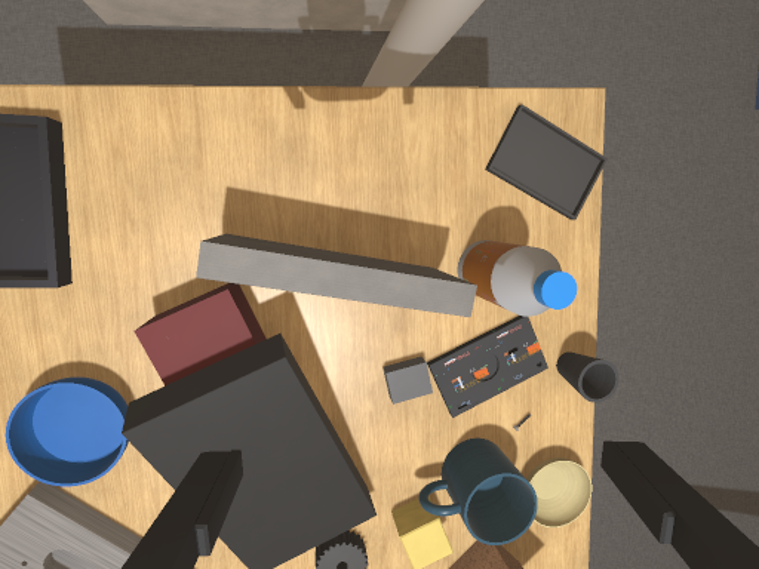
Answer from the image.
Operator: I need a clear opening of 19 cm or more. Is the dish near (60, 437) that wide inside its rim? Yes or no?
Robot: no
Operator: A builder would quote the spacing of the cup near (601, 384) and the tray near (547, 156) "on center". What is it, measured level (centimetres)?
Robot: 23 cm
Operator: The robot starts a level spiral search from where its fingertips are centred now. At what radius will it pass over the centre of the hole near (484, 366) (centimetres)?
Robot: 21 cm
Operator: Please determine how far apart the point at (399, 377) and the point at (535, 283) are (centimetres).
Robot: 18 cm
